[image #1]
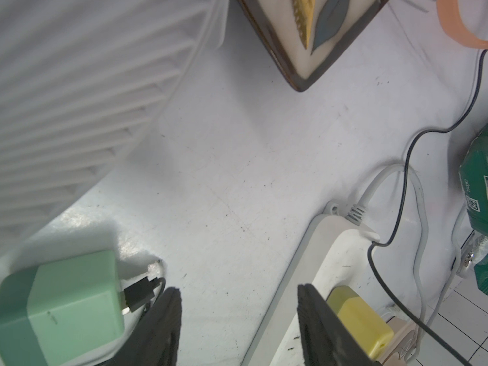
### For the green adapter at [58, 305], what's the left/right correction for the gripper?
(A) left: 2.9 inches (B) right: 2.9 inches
A

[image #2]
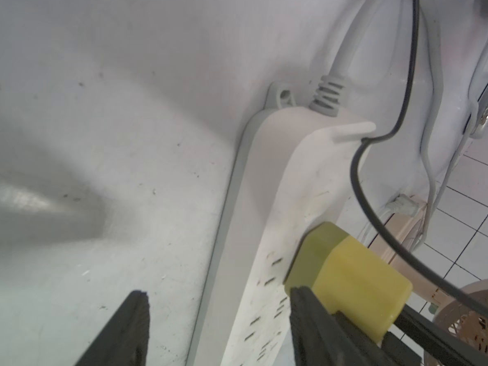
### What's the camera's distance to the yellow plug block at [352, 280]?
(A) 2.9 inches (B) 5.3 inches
B

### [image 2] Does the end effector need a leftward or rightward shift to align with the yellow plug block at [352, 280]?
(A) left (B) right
B

